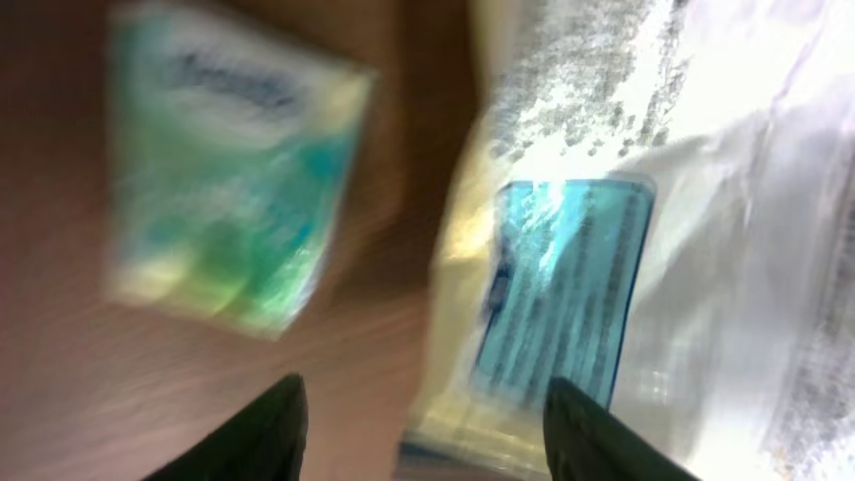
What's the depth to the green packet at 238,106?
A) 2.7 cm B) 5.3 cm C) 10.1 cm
C) 10.1 cm
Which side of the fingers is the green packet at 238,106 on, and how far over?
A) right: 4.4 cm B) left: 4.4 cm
B) left: 4.4 cm
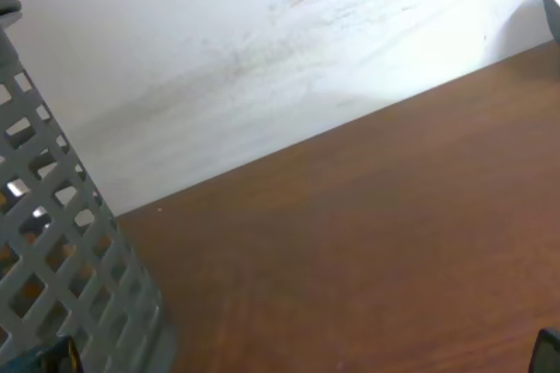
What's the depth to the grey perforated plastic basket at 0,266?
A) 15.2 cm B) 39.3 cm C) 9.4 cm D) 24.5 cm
D) 24.5 cm
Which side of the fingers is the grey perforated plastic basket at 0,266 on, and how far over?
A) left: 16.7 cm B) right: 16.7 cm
A) left: 16.7 cm
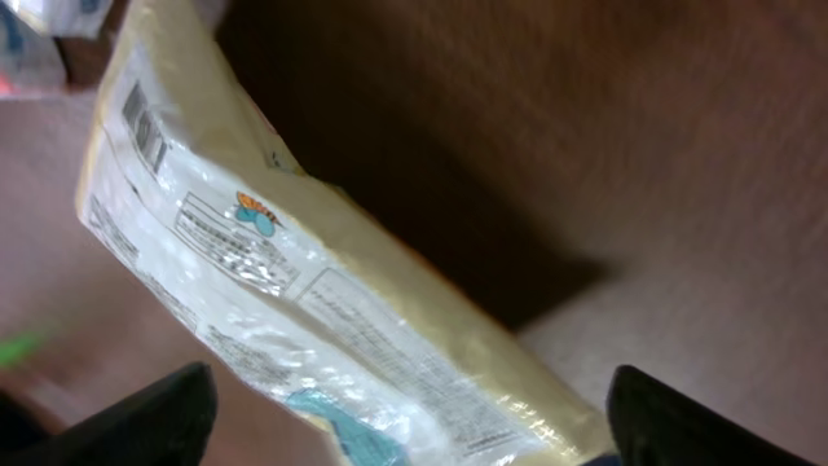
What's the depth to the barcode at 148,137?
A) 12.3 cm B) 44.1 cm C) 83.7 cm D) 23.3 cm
A) 12.3 cm
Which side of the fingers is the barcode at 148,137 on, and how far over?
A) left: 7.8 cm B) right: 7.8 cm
A) left: 7.8 cm
